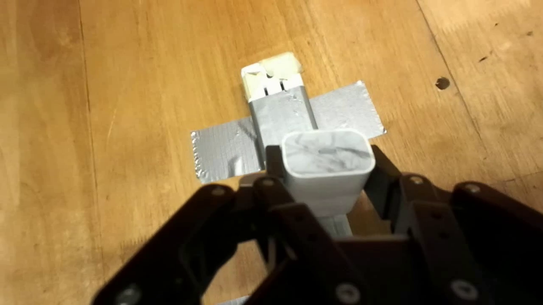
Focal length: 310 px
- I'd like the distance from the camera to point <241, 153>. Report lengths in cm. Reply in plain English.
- Roughly 26.7 centimetres from the viewpoint.
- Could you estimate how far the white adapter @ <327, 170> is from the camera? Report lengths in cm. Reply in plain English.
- 14.5 centimetres or so.
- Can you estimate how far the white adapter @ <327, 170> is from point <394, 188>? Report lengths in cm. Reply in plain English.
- I get 3.1 centimetres.
